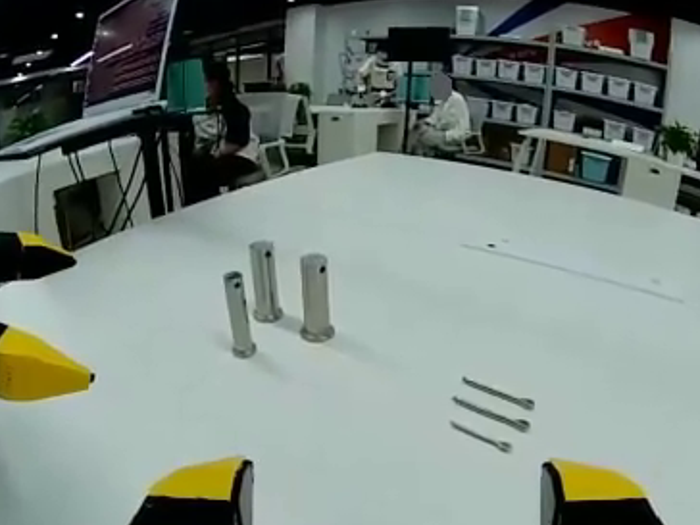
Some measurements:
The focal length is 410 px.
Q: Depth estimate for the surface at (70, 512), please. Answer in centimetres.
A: 14.7 cm.
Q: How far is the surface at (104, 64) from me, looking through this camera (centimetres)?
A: 65.1 cm.
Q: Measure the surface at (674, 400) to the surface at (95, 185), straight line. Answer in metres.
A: 2.642 m.
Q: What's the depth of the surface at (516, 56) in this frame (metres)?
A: 4.306 m.
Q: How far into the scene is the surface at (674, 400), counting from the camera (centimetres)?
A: 21.9 cm.
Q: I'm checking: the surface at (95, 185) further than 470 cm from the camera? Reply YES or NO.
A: NO.
